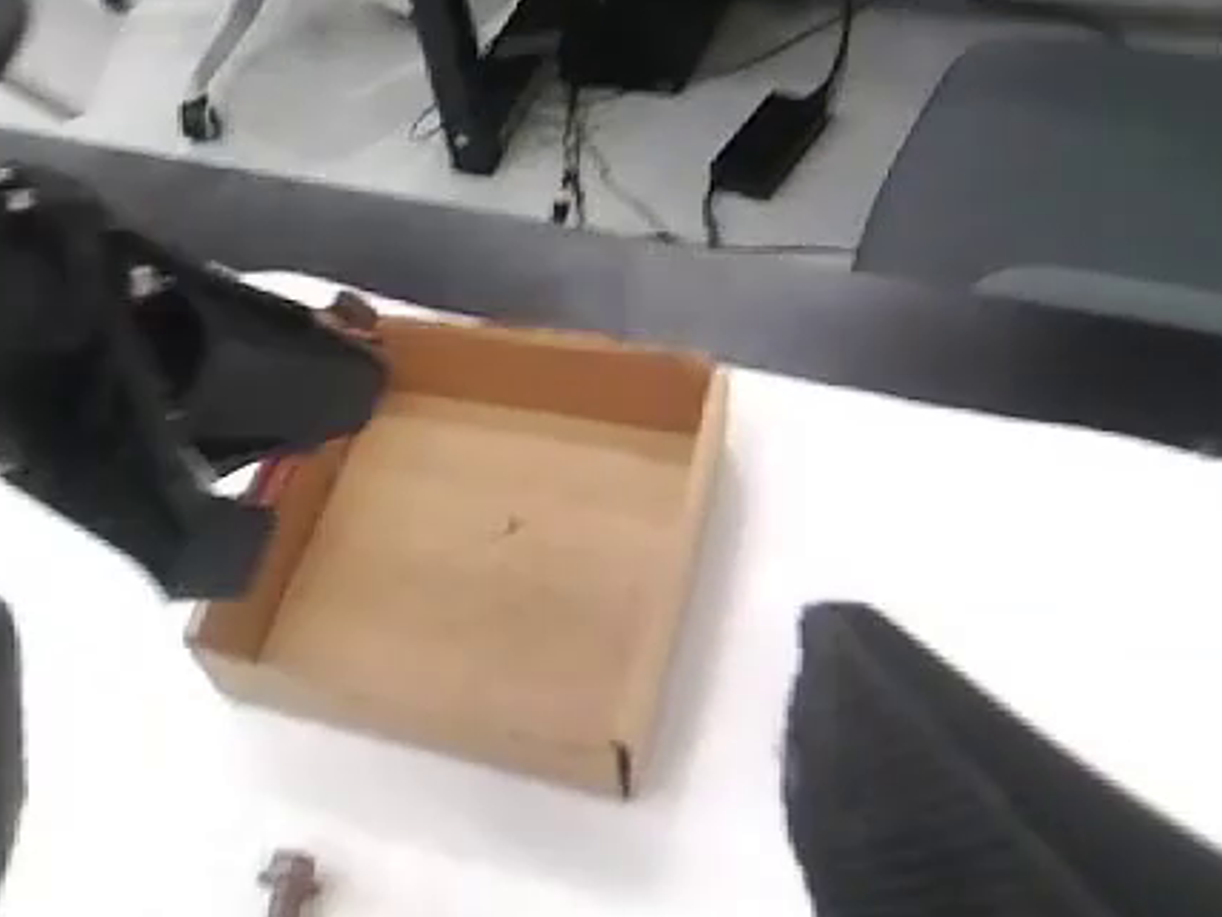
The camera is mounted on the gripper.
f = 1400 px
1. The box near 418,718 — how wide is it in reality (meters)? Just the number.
0.159
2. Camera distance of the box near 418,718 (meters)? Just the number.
0.448
